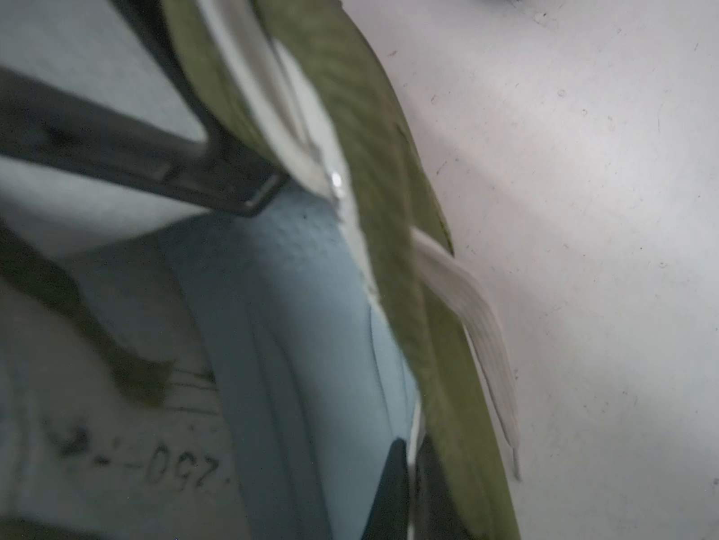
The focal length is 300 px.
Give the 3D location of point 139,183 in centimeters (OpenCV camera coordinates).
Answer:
(-3.8, -1.4, 5.6)

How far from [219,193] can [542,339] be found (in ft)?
0.433

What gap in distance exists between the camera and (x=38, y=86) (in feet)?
0.153

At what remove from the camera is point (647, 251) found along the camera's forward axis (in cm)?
13.4

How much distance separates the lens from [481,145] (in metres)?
0.149

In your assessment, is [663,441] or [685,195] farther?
[685,195]

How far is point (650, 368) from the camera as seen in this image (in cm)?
12.2

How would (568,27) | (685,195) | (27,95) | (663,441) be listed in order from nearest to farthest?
(27,95) → (663,441) → (685,195) → (568,27)

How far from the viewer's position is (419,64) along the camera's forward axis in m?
0.160

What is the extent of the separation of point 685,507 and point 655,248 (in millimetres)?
103

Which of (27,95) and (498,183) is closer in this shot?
(27,95)

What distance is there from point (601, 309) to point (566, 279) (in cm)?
1.9

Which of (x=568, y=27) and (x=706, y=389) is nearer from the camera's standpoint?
(x=706, y=389)

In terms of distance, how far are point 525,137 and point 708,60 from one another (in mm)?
121

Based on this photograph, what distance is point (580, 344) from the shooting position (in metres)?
0.125

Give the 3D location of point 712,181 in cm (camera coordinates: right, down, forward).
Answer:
(18.1, -4.2, 14.0)

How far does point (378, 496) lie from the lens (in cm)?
6.8

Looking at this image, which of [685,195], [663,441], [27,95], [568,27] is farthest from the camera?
[568,27]

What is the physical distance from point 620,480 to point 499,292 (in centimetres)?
8.3

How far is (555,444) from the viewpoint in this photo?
0.379ft

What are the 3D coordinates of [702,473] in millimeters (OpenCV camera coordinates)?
(140, 77, 110)

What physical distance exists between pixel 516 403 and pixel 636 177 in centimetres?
12.4

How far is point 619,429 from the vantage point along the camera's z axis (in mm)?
116
